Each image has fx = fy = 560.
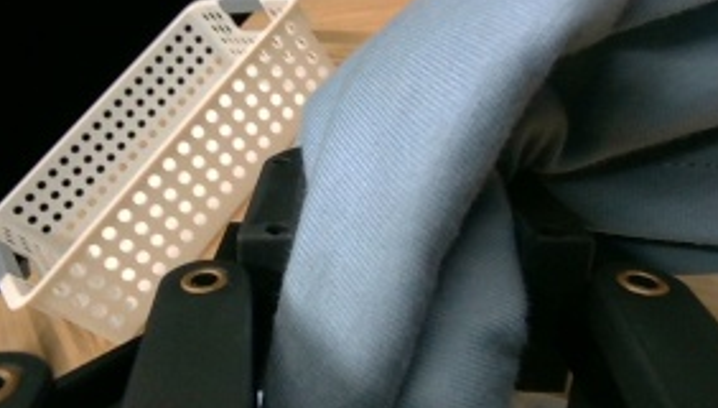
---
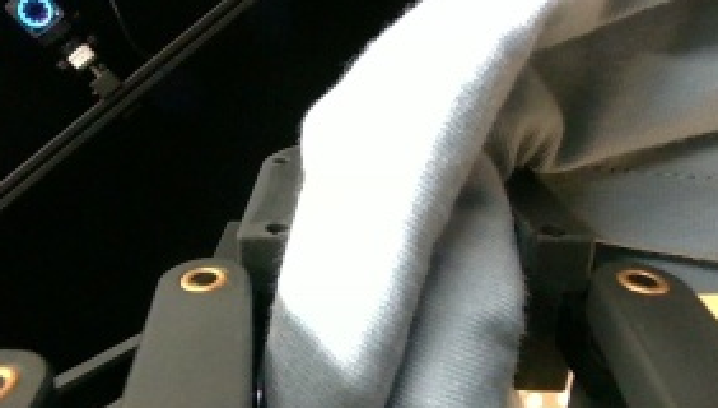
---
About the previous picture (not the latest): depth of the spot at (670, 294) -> It's roughly 7 cm from the lens.
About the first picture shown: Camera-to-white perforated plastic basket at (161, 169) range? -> Roughly 37 cm from the viewpoint.
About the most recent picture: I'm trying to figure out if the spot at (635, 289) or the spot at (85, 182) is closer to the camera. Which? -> Looks like the spot at (635, 289).
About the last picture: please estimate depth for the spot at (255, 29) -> The depth is 105 cm.
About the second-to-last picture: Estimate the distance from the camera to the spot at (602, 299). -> Approximately 7 cm.
